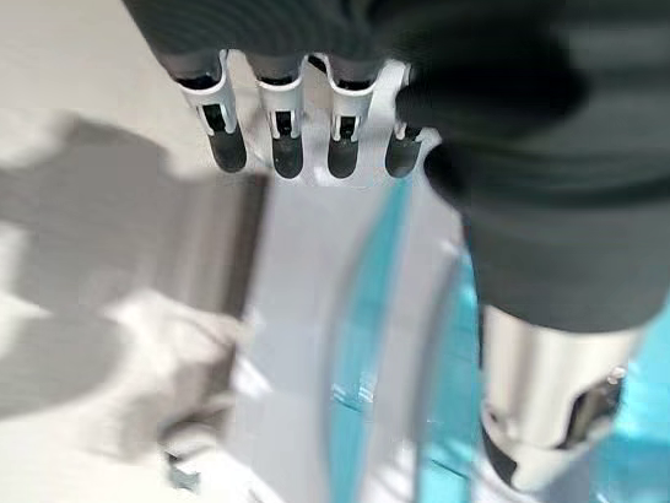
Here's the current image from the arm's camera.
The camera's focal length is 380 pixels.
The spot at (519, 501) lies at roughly twenty-five centimetres from the camera.
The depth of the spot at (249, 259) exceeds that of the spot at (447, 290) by forty-one centimetres.
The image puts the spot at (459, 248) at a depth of thirty-two centimetres.
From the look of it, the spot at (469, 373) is twenty-nine centimetres from the camera.
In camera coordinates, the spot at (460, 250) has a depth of thirty-two centimetres.
